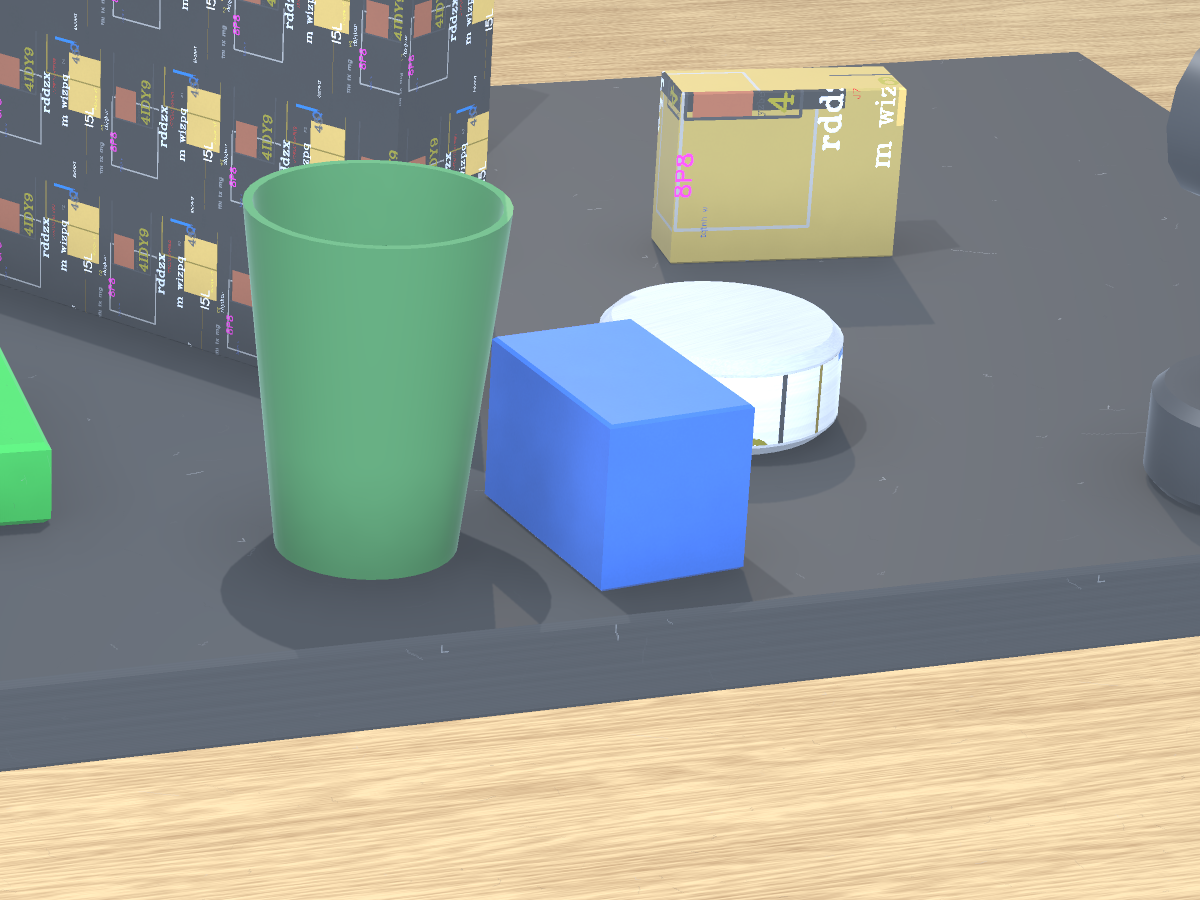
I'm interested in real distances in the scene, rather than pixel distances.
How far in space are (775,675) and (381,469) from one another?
0.14m

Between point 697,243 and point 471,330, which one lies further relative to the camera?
point 697,243

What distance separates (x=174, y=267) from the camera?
147.4cm

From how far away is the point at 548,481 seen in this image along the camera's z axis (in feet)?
4.35

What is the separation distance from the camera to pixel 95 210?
1.49m

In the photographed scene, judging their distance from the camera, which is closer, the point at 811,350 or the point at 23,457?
the point at 23,457

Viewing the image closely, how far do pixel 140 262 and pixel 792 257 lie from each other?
266mm

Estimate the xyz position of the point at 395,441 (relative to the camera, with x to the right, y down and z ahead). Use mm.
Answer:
(-63, -3, 1281)

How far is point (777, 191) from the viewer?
5.213 feet

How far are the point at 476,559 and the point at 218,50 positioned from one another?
8.85 inches

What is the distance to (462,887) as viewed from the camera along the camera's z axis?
2.65m

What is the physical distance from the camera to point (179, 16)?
1.44 metres

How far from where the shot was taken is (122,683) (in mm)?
1235

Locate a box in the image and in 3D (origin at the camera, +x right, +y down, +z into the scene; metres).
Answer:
(777,164), at (0.068, -0.109, 1.585)

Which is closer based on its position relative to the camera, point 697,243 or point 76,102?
point 76,102

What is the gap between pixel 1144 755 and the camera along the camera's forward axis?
2.88 meters

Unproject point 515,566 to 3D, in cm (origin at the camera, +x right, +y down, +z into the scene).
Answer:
(-2.7, 3.7, 132.0)

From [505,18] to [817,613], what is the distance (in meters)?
3.19
